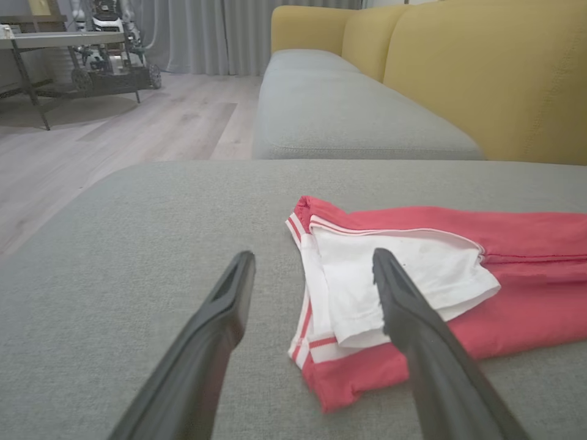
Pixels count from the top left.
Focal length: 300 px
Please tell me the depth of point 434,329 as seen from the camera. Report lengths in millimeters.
70 millimeters
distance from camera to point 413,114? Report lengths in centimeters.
81.0 centimeters
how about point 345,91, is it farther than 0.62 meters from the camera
yes
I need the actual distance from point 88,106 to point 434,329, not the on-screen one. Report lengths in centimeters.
264.2 centimeters
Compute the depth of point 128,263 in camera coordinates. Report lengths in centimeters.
29.0 centimeters
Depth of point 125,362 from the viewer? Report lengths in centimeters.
21.2 centimeters
